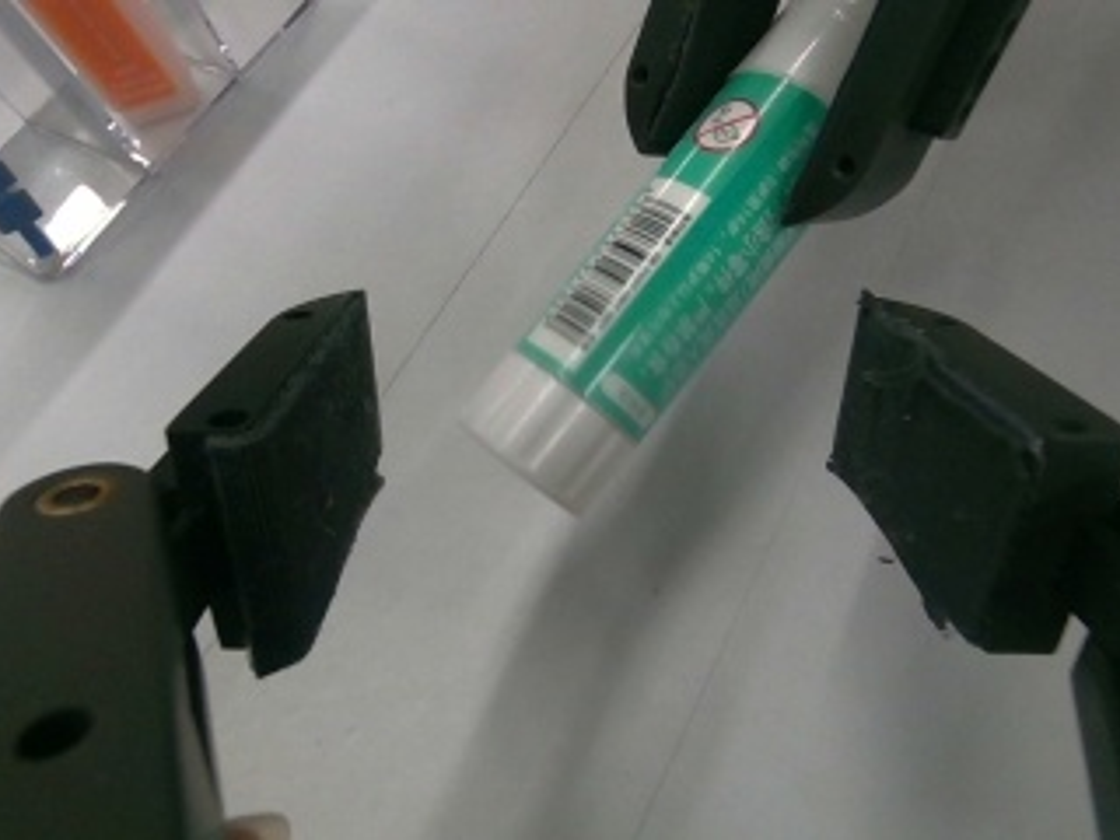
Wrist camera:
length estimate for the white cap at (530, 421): 23 mm
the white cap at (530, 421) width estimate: 14 mm
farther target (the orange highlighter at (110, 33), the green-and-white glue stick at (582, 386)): the orange highlighter
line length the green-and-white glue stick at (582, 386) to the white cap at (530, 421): 9 mm
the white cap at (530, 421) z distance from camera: 110 mm
